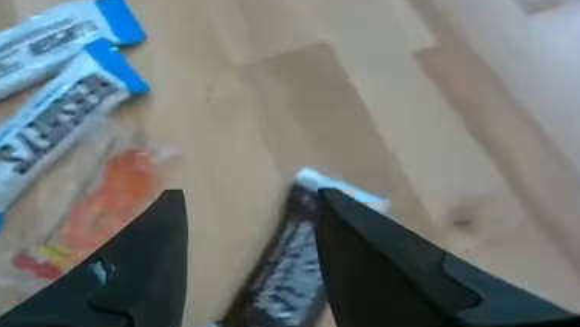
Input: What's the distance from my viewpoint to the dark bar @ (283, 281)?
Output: 0.167 meters
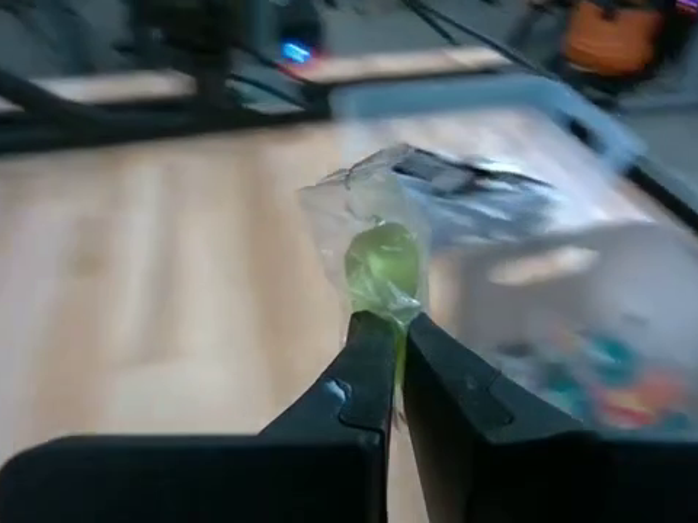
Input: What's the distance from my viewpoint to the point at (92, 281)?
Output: 0.340 meters
